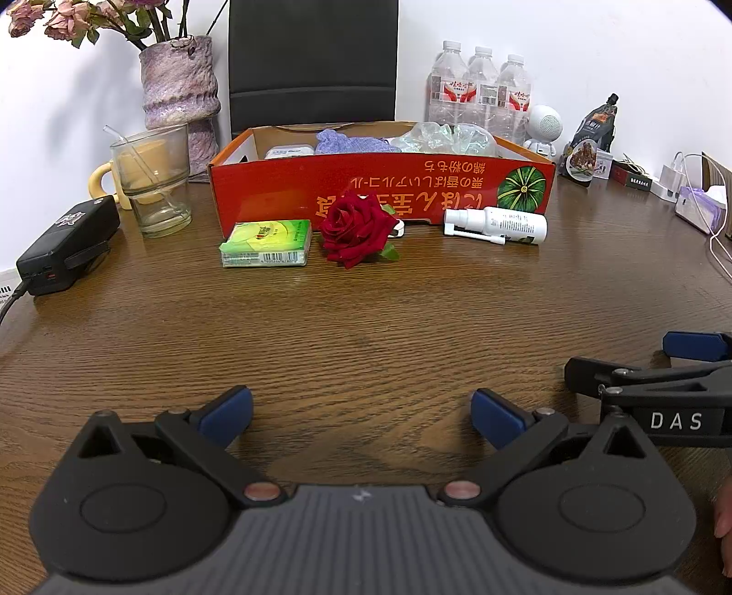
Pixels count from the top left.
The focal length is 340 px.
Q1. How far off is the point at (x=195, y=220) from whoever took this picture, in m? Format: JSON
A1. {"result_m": 0.326}

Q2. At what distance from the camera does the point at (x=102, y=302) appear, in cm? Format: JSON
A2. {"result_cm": 21.3}

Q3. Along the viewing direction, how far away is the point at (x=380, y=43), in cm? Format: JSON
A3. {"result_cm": 39.0}

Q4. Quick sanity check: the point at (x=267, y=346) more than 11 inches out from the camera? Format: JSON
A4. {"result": false}

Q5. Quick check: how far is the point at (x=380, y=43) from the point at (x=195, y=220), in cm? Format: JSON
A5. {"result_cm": 36.2}

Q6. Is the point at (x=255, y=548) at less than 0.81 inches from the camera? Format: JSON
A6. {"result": false}

